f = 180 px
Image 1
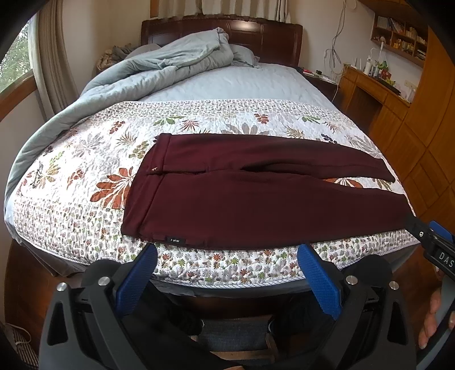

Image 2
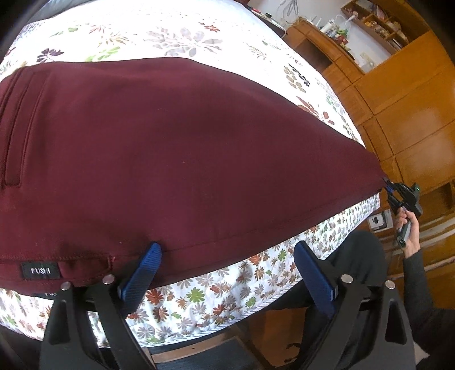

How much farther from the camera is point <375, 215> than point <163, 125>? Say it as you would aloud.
one hundred three centimetres
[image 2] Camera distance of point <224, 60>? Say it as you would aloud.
twenty-four centimetres
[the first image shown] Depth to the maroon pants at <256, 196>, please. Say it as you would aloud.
thirty-eight centimetres
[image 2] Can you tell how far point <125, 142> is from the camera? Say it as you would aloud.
eleven centimetres
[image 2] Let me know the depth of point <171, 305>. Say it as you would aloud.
eleven centimetres
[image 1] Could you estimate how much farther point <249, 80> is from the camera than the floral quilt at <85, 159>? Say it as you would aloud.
fifty-four centimetres
